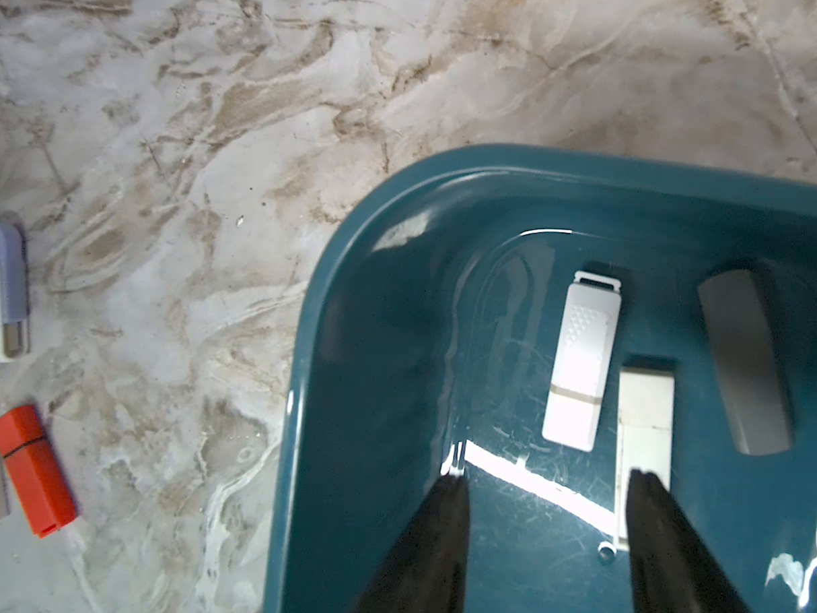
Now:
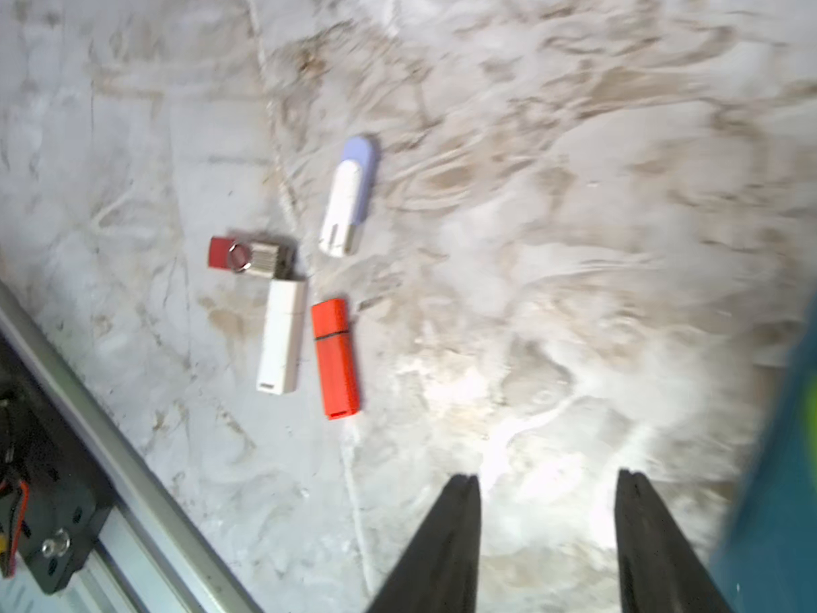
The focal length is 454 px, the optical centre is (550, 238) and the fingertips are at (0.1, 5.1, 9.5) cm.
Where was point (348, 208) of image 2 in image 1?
out of view
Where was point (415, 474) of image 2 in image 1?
[146, 565]
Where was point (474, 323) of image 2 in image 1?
[164, 396]
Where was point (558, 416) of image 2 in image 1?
[261, 470]
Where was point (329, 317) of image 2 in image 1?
[12, 430]
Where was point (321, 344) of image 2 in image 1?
[10, 461]
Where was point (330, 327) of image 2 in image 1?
[15, 440]
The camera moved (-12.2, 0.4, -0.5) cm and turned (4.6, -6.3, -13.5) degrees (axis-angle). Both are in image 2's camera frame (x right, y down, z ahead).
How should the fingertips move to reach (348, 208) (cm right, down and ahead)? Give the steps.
In image 1: out of view, so can't triangulate
Estimated depth ≈ 23.2 cm
Right of the camera = (x − centre x) × depth ÷ focal length = (348 − 550) × 23.2 ÷ 454 = -10.3 cm
Down from the camera = (y − centre y) × depth ÷ focal length = (208 − 238) × 23.2 ÷ 454 = -1.5 cm
Offset = (right, down, depth) − fingertips = (-10.3, -1.5, 23.2) − (0.1, 5.1, 9.5) = (-10.4, -6.6, 13.7) cm
Between the fingers? no
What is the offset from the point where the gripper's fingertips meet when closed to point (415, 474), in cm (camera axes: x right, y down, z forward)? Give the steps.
In image 1: (146, 565)
Lens distortion: small
Corrected for the turn = (146, 565) rotated by (-4.6, 6.3, 13.5) degrees = (146, 492)
Disparity in x = 146 − 415 = -269 px
Pixels from centre = 146 − 550 = -404 px
Depth = (focal length × move right − pixels from centre × move ahead) ÷ disparity = (454 × (-12.2) − (-404) × (-0.5)) ÷ (-269) = (-5538.8 − 202) ÷ (-269) = -5740.8 ÷ (-269) = 21.3 cm
Right of the camera ≈ -6.3 cm
Down from the camera ≈ 10.3 cm
Offset = (right, down, depth) − fingertips = (-6.3, 10.3, 21.3) − (0.1, 5.1, 9.5) = (-6.4, 5.2, 11.8) cm
Between the fingers? no
